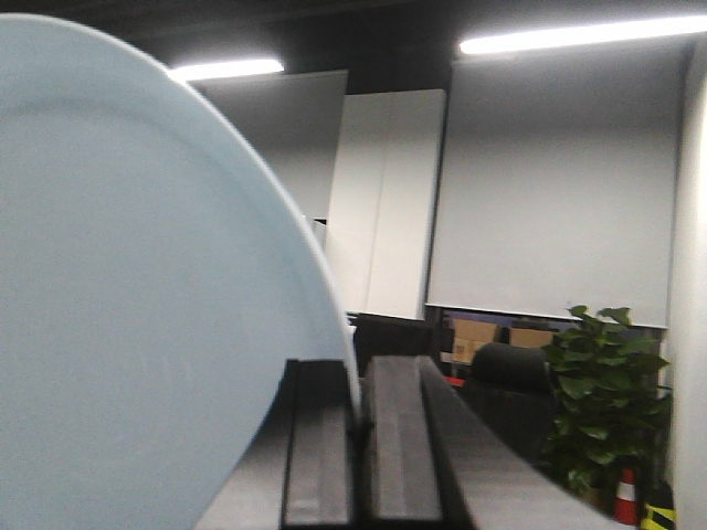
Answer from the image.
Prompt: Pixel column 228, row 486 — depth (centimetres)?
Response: Approx. 7 cm.

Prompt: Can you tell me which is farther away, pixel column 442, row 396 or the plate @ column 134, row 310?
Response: The plate @ column 134, row 310.

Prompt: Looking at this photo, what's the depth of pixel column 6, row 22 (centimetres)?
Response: Approx. 14 cm.

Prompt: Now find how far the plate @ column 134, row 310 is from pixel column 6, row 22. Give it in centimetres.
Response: Approx. 8 cm.

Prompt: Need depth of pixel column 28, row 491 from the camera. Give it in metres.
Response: Approx. 0.15 m.

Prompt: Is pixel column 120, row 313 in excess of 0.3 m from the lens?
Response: No.

